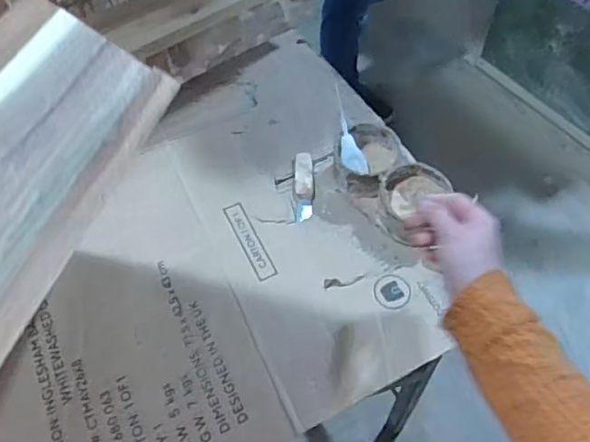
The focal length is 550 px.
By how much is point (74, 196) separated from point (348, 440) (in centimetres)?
119.9

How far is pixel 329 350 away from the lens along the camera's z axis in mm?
586

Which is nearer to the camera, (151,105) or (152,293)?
(151,105)

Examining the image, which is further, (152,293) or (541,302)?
(541,302)

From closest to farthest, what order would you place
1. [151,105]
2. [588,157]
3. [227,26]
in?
1. [151,105]
2. [227,26]
3. [588,157]

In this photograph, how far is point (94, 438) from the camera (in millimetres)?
551

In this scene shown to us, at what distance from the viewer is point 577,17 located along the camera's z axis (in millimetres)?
1409

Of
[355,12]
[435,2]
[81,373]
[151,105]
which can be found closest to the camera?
[151,105]

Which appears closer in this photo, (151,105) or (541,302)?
(151,105)

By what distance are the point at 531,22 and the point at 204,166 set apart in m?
1.232

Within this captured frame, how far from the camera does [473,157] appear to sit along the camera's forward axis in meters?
1.585

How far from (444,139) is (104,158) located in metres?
1.453

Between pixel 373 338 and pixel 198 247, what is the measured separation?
0.741 feet

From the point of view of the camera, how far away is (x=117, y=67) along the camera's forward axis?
0.323 meters

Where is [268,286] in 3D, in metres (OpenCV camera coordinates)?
(-0.029, 0.072, 0.619)

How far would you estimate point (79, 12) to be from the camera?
576mm

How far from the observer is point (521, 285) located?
4.807ft

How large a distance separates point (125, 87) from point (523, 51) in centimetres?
154.9

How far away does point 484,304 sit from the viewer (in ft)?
1.447

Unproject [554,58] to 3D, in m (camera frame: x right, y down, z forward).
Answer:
(0.741, -0.463, 1.535)

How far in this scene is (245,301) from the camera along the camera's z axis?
611 mm

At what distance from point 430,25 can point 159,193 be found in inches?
66.19

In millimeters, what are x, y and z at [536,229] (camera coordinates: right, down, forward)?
(659, 21, 1498)
